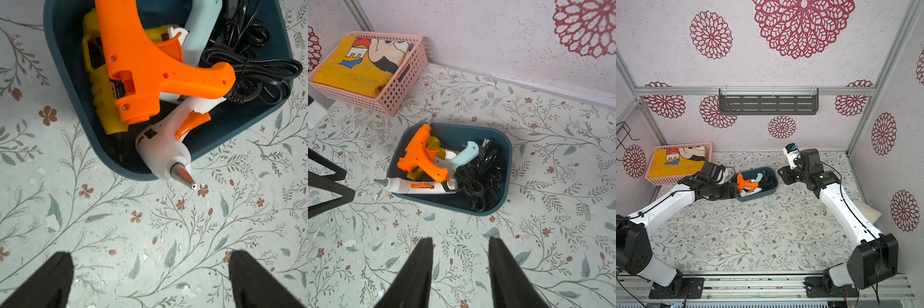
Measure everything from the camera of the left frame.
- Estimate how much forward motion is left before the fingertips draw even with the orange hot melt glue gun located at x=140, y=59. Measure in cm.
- About 9.6 cm.
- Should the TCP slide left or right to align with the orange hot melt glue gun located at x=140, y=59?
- Left.
